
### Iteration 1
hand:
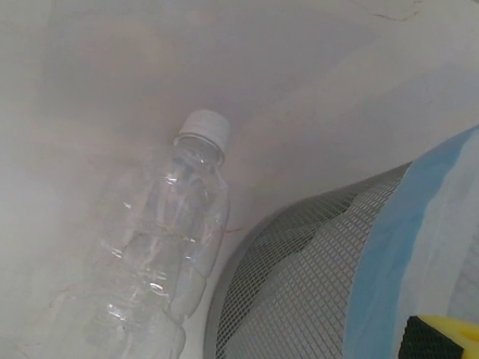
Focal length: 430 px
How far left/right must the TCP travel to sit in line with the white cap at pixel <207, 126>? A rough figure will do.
Right: 0.01 meters.

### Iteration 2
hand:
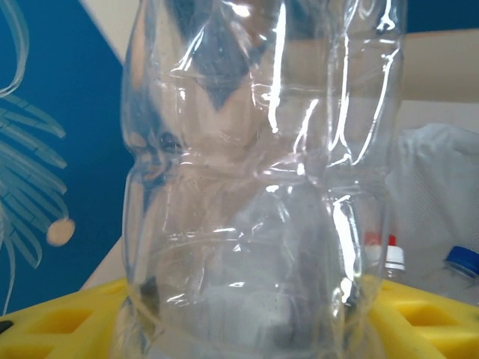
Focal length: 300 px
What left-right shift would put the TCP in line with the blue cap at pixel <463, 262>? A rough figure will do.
Right: 0.19 meters.
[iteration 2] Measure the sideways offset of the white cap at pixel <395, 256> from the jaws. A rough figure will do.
Right: 0.12 meters.

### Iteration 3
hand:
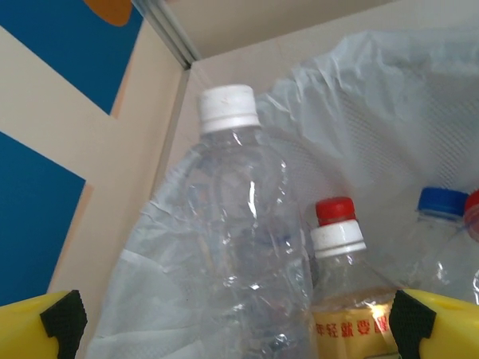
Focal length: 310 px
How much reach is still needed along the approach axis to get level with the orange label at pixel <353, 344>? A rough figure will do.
0.04 meters.
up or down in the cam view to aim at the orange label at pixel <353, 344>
Down.

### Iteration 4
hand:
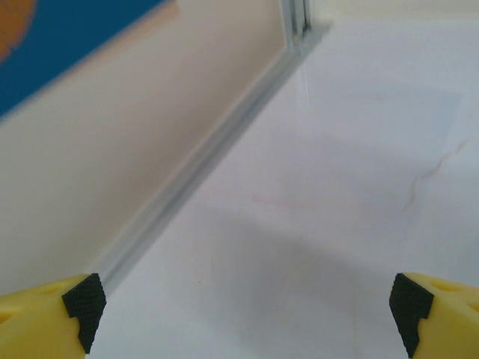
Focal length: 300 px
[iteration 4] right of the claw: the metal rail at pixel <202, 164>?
Nope.
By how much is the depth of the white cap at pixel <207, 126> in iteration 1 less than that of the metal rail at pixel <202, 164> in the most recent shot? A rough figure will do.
0.10 meters.
